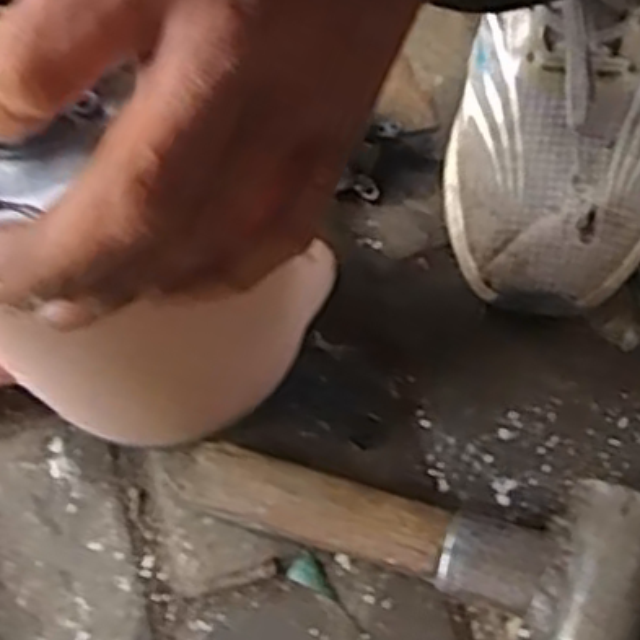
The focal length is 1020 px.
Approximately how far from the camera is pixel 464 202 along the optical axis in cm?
45.0

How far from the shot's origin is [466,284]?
0.47m

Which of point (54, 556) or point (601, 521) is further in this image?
point (54, 556)

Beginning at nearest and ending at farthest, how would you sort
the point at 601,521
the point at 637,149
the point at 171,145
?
the point at 171,145, the point at 601,521, the point at 637,149

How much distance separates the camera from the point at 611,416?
1.468 ft

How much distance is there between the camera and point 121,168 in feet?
0.77

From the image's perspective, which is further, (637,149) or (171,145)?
(637,149)

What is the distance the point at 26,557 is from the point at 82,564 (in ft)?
0.08

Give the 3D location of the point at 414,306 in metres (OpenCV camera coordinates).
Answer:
(0.044, -0.006, 0.475)

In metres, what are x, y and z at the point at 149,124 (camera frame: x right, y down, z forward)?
(-0.038, -0.043, 0.236)

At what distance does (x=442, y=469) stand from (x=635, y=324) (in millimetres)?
110

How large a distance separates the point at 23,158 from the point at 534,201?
21.9cm

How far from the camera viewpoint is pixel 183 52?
23.9 centimetres

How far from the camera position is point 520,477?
0.44 meters

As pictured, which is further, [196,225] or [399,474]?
[399,474]

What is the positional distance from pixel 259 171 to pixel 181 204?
0.03 m

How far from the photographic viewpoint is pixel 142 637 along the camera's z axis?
0.44 metres

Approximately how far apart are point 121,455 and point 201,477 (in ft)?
0.16

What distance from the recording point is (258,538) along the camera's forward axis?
442 mm

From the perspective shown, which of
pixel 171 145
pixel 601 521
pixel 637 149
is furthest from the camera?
pixel 637 149

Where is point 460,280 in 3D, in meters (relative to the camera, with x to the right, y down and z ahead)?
(0.066, -0.018, 0.477)

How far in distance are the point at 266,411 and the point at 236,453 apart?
0.083 feet

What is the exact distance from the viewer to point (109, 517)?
1.494 feet
